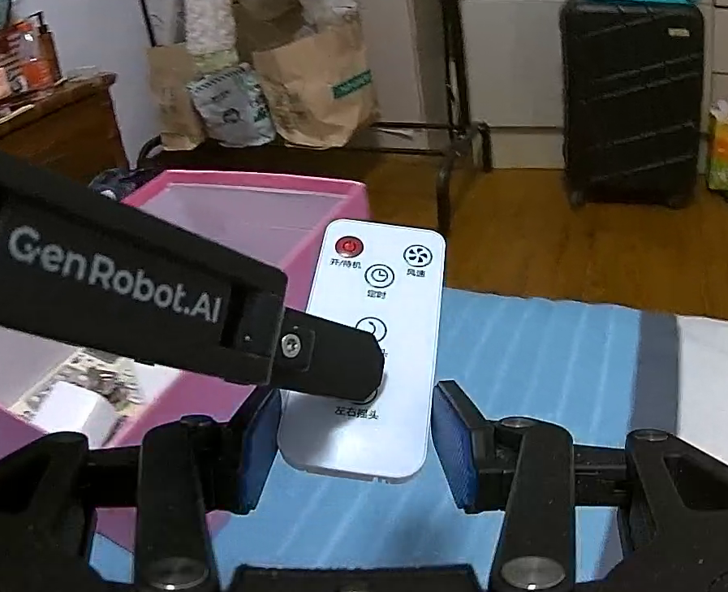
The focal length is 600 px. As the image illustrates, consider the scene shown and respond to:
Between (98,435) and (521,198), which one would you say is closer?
(98,435)

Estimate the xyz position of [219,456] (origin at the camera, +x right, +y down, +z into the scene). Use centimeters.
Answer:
(-2.6, 2.9, 10.4)

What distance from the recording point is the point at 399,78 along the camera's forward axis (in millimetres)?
1729

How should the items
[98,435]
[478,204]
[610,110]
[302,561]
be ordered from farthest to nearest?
[478,204] → [610,110] → [98,435] → [302,561]

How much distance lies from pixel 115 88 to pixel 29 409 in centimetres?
152.3

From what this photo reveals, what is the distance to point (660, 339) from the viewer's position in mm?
408

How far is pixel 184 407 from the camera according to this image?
0.300m

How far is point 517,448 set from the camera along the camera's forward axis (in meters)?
0.103

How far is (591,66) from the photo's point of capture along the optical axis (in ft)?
4.179

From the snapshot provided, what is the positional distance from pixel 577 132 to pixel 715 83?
1.516 feet

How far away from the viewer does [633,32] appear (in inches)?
46.87

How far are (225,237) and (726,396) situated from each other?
0.429 m

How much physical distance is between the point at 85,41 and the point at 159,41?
0.268 m

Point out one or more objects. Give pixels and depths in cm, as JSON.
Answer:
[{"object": "remote", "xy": [407, 348], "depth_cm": 15.4}]

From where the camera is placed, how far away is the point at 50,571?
2.11 inches

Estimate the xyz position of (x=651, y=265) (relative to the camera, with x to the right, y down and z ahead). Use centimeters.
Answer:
(63.4, -6.0, 123.0)

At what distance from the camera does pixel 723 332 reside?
1.325ft

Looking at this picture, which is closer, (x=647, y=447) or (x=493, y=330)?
(x=647, y=447)
